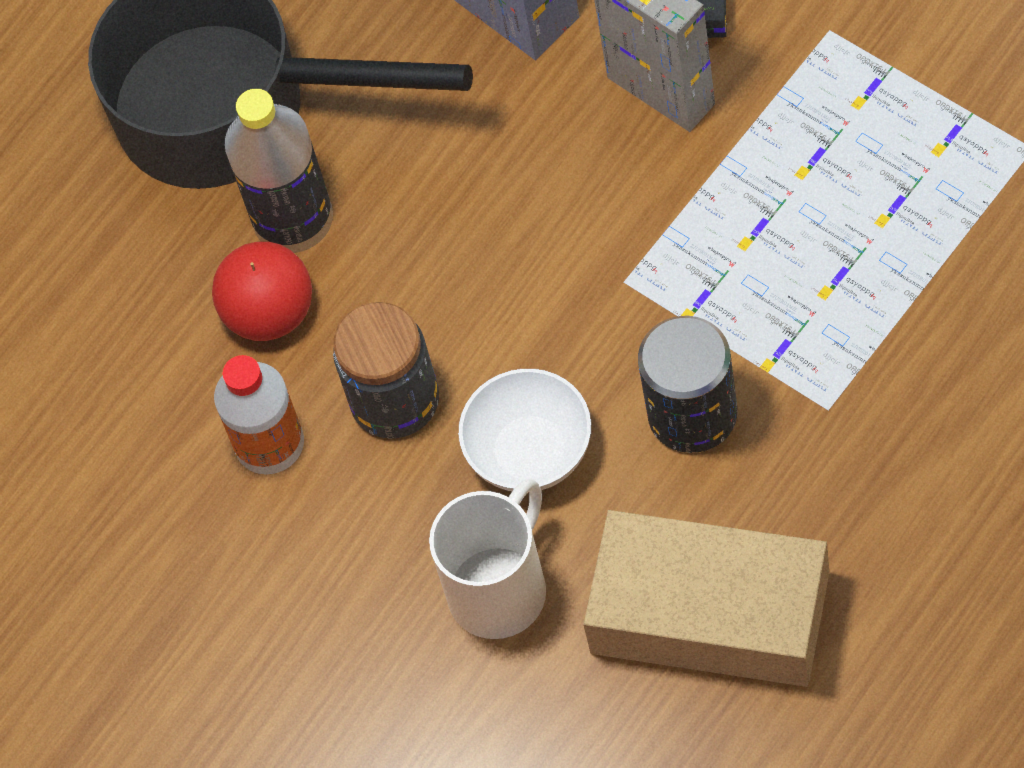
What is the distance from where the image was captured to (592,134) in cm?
312.0

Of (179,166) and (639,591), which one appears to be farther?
(179,166)

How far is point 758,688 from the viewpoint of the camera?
288.0cm

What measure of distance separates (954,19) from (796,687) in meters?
0.63

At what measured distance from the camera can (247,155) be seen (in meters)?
2.98

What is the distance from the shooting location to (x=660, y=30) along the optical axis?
2985 mm

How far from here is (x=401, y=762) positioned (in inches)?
113.61

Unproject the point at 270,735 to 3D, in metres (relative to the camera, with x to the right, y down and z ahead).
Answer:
(-0.193, 0.281, 2.908)

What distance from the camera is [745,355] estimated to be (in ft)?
9.88

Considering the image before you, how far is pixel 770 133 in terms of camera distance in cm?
310.1

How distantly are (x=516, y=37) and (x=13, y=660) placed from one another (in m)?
0.69

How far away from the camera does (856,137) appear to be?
3090 mm

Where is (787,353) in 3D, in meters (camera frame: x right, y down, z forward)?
(0.228, -0.025, 3.007)

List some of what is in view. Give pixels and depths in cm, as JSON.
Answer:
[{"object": "box", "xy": [659, 55], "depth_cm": 302.6}]

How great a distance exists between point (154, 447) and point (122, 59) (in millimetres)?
367

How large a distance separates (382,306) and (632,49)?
12.66 inches
